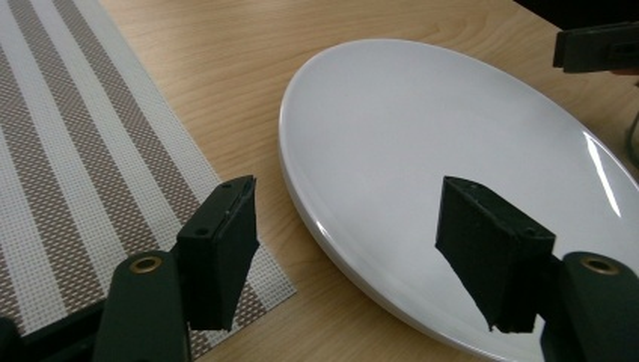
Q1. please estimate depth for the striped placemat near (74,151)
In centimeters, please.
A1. That's 15.0 cm.

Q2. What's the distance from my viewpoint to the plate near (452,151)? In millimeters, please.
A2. Estimated at 200 mm.

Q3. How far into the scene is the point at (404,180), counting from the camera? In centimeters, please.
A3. Approximately 17.7 cm.

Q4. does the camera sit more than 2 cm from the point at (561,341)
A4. yes

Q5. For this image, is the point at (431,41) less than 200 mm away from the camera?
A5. no

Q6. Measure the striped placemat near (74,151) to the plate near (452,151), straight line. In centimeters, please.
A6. Close to 20.1 cm.

